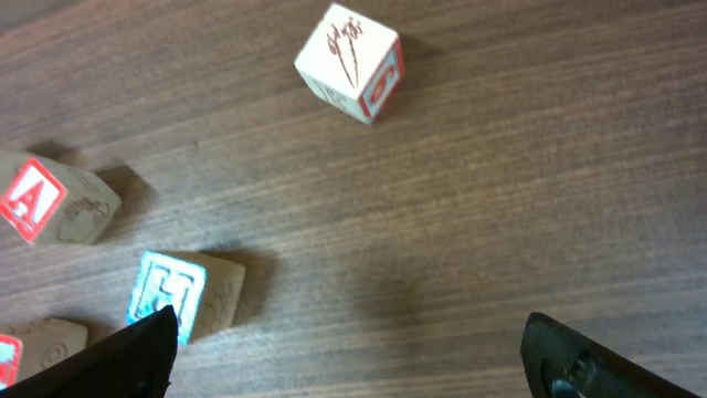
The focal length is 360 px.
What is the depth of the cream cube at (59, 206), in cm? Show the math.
Actual span ≈ 3.7 cm
Edges: (59, 242), (61, 163)
Span in pixels = √((61 − 59)² + (242 − 163)²) = 79 px
Distance from the camera = focal length × actual span / span in pixels = 360 × 3.7 / 79 = 16.9 cm
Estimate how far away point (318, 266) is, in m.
0.158
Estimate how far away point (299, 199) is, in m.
0.165
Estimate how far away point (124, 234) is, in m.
0.183
